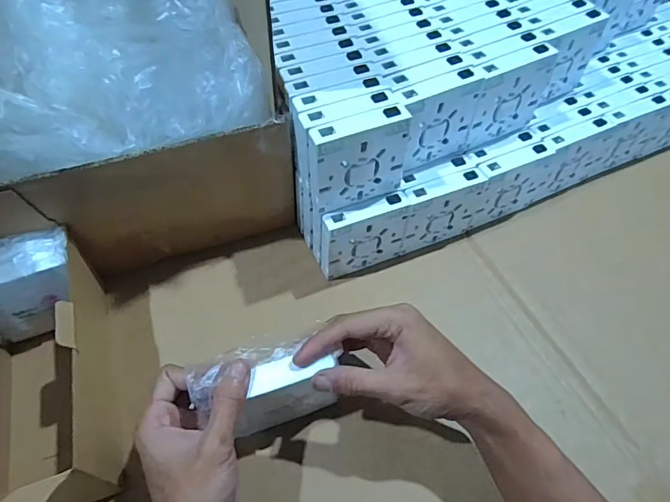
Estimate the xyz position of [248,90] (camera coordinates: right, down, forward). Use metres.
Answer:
(-0.076, -0.141, 0.403)

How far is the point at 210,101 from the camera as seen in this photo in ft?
1.292

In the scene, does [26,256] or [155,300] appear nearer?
[26,256]

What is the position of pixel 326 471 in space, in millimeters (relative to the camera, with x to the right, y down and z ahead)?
(-7, 184, 385)

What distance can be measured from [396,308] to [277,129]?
191 mm

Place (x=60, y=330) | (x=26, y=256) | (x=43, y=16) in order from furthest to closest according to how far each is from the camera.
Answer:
(x=43, y=16), (x=26, y=256), (x=60, y=330)

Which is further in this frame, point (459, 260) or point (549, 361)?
point (459, 260)

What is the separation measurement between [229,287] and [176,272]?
0.201 feet

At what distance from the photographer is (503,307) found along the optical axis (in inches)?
19.24

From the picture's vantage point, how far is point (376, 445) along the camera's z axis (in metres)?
0.397

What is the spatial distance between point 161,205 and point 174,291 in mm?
94

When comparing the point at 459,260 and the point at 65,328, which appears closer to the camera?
the point at 65,328

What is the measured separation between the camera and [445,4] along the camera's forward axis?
48.9 centimetres

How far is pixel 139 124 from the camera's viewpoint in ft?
1.278

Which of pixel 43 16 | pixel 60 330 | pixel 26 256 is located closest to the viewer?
pixel 60 330

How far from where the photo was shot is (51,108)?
40.0cm

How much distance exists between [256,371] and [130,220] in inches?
8.18

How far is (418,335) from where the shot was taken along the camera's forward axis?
342mm

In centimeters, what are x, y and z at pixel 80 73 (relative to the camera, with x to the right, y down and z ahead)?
(-22.8, -15.9, 40.6)

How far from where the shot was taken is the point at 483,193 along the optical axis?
0.488 m

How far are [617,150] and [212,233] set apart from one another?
485mm

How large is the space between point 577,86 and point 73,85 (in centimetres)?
53.8

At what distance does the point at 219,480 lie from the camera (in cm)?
29.6
